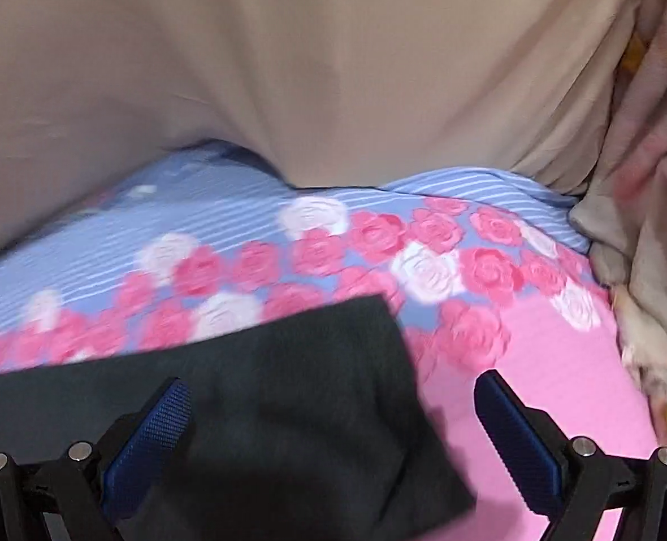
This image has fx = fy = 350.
[INFO] the pants at (276,415) observed depth: 131mm.
[INFO] distance camera to the beige curtain at (276,48): 148mm.
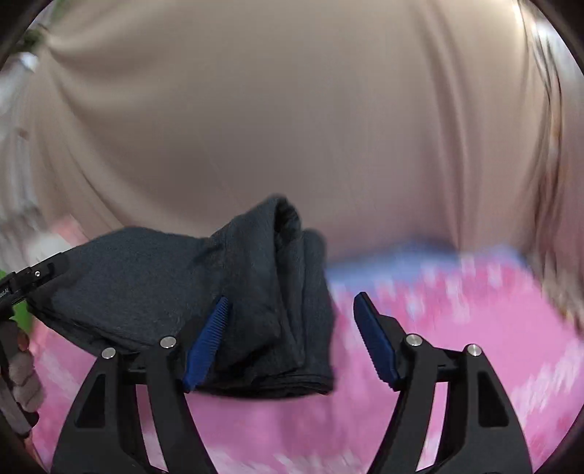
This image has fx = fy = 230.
[INFO] the beige curtain at (292,128) observed depth: 300mm.
[INFO] distance camera to pixel (155,160): 332mm.
